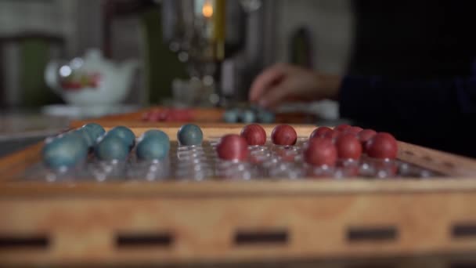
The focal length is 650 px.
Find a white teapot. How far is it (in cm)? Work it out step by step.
Pixel: (91, 80)
Edge pixels: (45, 78), (131, 80)
Size in the image = √((131 - 45)² + (80 - 78)²) = 86 px
Physical size ≈ 20.5 cm
Distance from the camera = focal length · physical size / size in the image = 650 · 20.5 / 86 = 154.9 cm
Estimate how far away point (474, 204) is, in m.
0.45
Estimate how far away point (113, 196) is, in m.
0.43
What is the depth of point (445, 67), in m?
1.93
